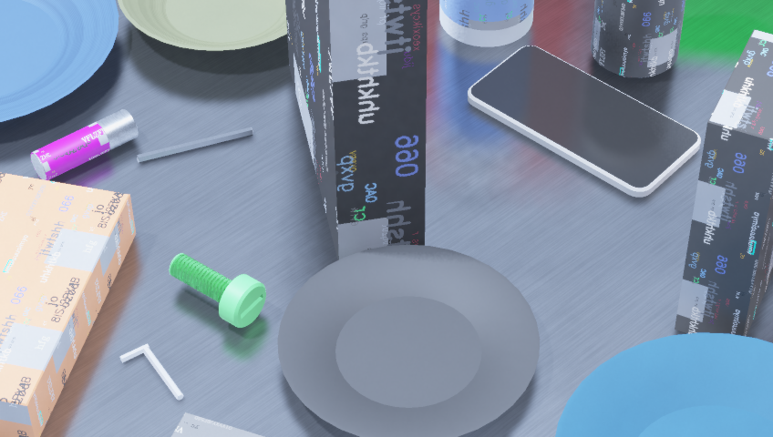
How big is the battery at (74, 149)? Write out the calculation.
Physical span ≈ 7.3 cm
Endpoints: (34, 168), (134, 121)
Apparent span = √((134 − 34)² + (168 − 121)²) = 110 px
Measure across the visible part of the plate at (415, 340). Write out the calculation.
Physical span ≈ 15.4 cm
Endpoints: (278, 340), (539, 340)
Apparent span = 539 − 278 = 261 px
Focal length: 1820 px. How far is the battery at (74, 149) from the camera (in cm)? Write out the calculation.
Depth = focal length × physical span / apparent span = 1820 × 7.3 / 110 = 120.8 cm
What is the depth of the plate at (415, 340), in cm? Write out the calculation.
Depth = focal length × physical span / apparent span = 1820 × 15.4 / 261 = 107.4 cm
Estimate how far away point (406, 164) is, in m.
1.088
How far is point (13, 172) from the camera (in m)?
1.202
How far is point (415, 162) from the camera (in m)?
1.088
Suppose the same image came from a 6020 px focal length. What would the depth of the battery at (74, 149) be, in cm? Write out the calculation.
Depth = focal length × physical span / apparent span = 6020 × 7.3 / 110 = 399.5 cm
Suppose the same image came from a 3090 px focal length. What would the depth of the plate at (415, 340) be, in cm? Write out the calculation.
Depth = focal length × physical span / apparent span = 3090 × 15.4 / 261 = 182.3 cm
